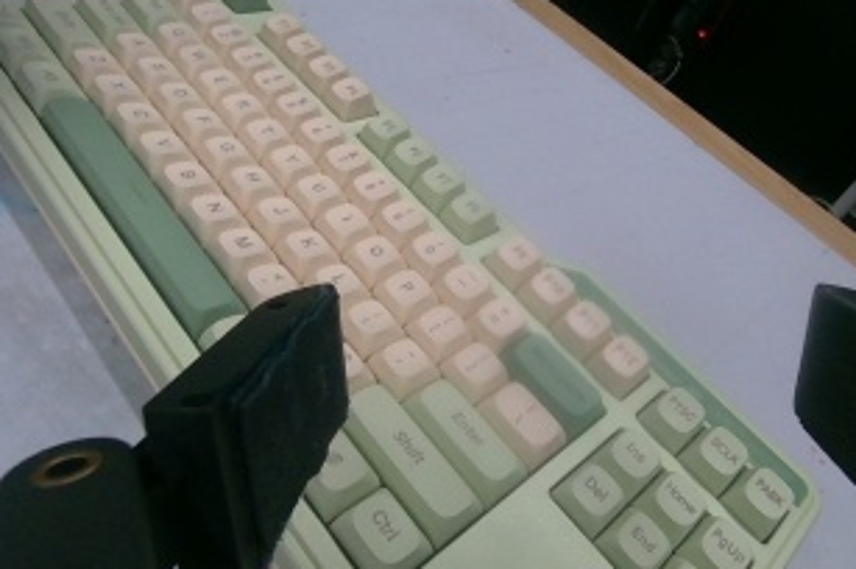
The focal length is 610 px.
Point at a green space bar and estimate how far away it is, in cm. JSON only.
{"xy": [185, 277], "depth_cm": 18.8}
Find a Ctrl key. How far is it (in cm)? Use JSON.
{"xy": [377, 534], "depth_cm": 15.4}
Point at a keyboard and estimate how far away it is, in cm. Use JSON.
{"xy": [550, 495], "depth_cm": 18.4}
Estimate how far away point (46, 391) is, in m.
0.177
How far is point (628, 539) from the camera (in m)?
0.174
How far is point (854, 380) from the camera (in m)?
0.088
